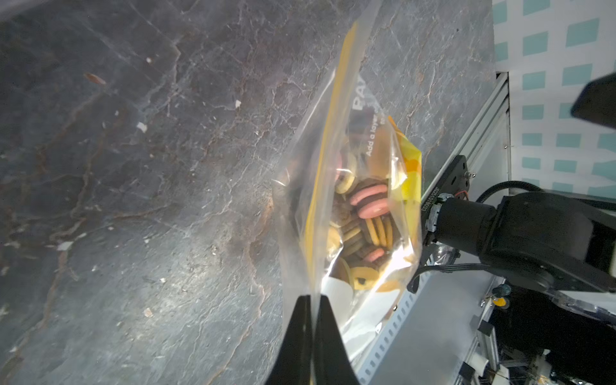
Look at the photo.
Judging from the image, how far is the point at (443, 50) from the point at (143, 99)? Measure in centimetres.
They're about 32.1 centimetres apart.

What's the distance from my viewpoint to the point at (443, 50)? Measure in centimetres.
Around 26.9 centimetres.

Please report the distance between the lens and the point at (311, 331). Measure in centimetres.
Around 7.6 centimetres.

Looking at this photo, what's the depth of the point at (143, 99)? Measure in centimetres.
11.1 centimetres.

Which is closer to where the photo was taken from, the point at (353, 354) or the point at (260, 288)?
The point at (353, 354), by the look of it.

If I'm looking through this camera, how far away is the point at (124, 145)? Measure in centimetres.
11.0 centimetres or so.

How far is the point at (281, 258) from where the picture was taken? Measure in centimetres.
That's 17.5 centimetres.

